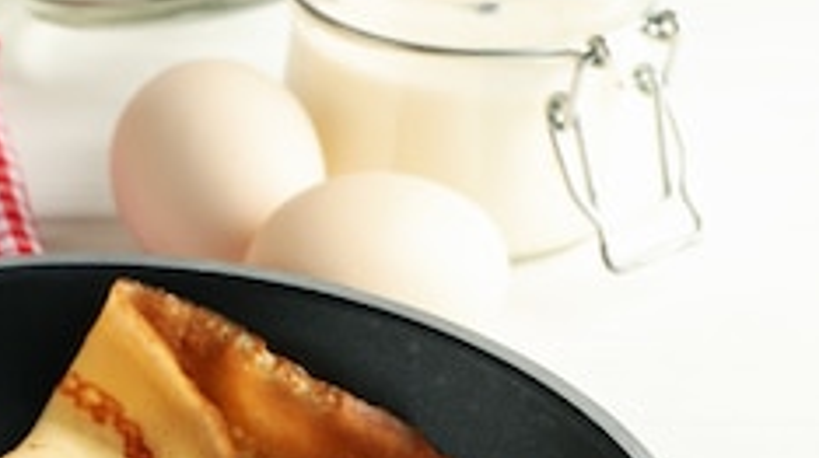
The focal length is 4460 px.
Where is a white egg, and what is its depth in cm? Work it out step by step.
Position in the image: (393, 242)
Edges: (267, 218), (509, 267)
Apparent size = √((509 − 267)² + (267 − 218)²) = 247 px
Physical size ≈ 5.7 cm
Distance from the camera = focal length × physical size ÷ apparent size = 4460 × 5.7 ÷ 247 = 102.9 cm
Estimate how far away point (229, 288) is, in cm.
96.7
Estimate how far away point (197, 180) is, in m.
1.067
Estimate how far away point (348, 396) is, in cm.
94.7
